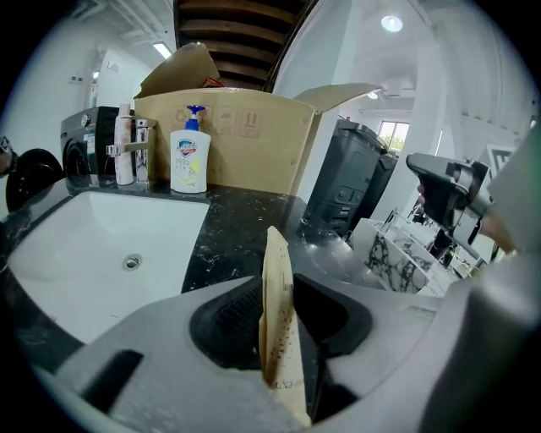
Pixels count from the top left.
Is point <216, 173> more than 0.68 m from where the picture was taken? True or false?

False.

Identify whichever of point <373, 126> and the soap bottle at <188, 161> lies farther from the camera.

The farther one is point <373, 126>.

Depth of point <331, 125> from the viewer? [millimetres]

542 mm from the camera.

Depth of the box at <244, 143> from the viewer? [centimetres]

The depth is 30.8 cm.

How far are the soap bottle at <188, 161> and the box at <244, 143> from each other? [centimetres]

Somewhere around 14.9 cm.

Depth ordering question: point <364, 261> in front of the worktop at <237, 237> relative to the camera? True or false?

False.

